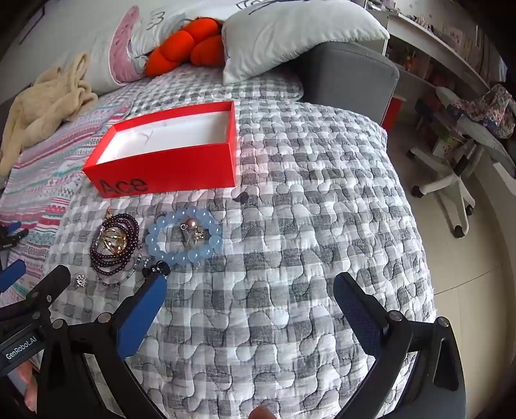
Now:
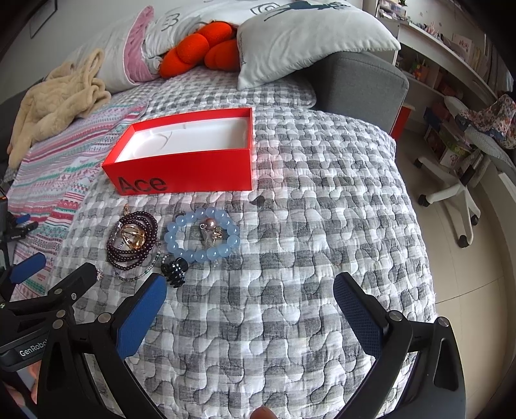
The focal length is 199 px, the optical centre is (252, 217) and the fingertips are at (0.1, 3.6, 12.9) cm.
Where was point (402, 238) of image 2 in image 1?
[397, 232]
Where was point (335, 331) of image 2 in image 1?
[327, 334]
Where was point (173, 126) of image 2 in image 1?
[154, 124]
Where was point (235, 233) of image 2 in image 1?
[217, 233]
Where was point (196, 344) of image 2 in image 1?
[182, 351]
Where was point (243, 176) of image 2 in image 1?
[225, 172]
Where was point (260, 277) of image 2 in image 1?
[244, 279]
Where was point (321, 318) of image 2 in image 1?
[312, 321]
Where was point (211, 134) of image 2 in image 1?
[192, 130]
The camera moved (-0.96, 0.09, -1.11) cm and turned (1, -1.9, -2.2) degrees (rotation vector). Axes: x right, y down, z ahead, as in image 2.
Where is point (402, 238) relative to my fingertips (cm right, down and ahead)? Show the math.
Same point in image 1: (397, 232)
Lens distortion: too large to triangulate
Depth by eye: about 17.9 cm
Right of the camera: about 17.4 cm
Down from the camera: about 2.4 cm
From the fingertips = (right, down, depth) - fingertips = (17.4, 2.4, 17.9) - (0.1, 3.6, 12.9) = (17.3, -1.2, 5.0) cm
Between the fingers? no
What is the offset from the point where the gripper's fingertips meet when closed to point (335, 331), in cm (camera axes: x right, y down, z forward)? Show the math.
Same point in image 1: (327, 334)
Lens distortion: large, but it mostly cancels out here
Without the rotation = (327, 334) rotated by (-1, 1.9, 2.2) degrees = (331, 343)
Disparity in y = 343 - 331 = 12 px
Pixels from centre = 343 - 217 = 126 px
Depth = (focal length * move down - pixels from centre * move ahead) / disparity = (199 * 0.09 - 126 * (-1.11)) / 12 = (17.91 - (-139.86)) / 12 = 157.77 / 12 = 13.1 cm
Right of the camera: about 6.7 cm
Down from the camera: about 9.2 cm
From the fingertips = (right, down, depth) - fingertips = (6.7, 9.2, 13.1) - (0.1, 3.6, 12.9) = (6.6, 5.6, 0.2) cm
Between the fingers? no
